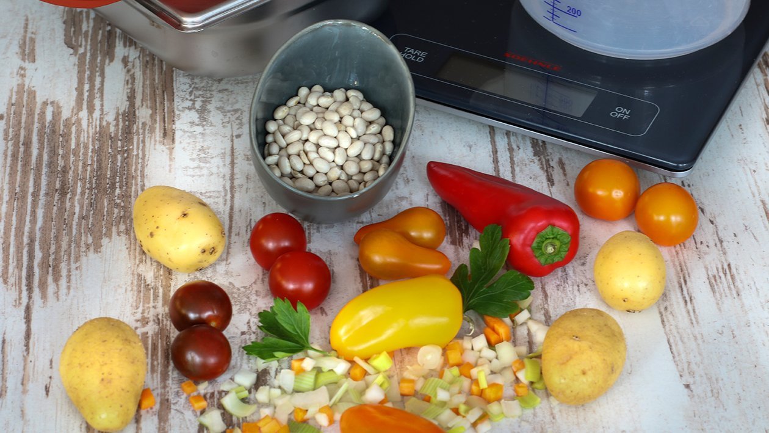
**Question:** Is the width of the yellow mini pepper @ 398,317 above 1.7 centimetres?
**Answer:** yes

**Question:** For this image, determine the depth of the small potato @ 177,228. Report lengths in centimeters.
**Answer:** 67.0 centimetres

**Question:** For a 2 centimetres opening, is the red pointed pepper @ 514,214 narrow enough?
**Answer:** no

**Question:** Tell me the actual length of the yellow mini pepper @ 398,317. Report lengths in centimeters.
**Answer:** 7.0 centimetres

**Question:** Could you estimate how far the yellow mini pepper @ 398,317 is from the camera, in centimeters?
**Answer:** 65.0 centimetres

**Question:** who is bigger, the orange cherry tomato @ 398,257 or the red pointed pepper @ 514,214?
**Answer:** the red pointed pepper

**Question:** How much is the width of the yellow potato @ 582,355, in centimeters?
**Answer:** 4.2 centimetres

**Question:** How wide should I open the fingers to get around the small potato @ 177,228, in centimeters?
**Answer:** 4.0 centimetres

